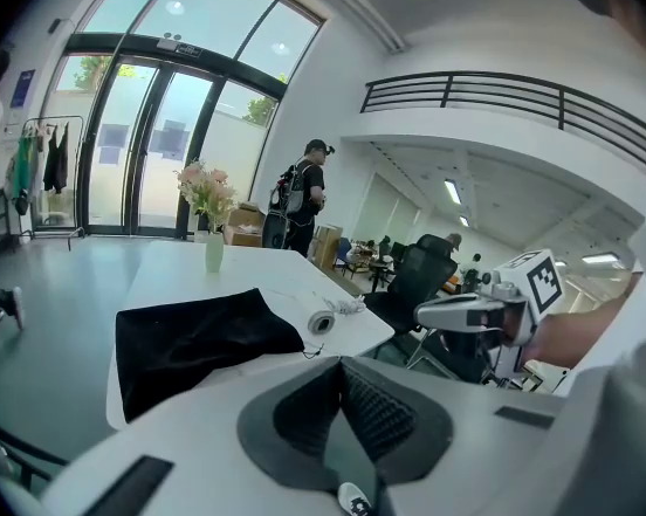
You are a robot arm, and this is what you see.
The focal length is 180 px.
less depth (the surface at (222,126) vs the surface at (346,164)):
The surface at (222,126).
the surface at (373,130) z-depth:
2.5 m.
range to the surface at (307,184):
1.6 m.
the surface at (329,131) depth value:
2.9 m.
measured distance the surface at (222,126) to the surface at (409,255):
3.1 m.
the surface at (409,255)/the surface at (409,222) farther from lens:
The surface at (409,222).
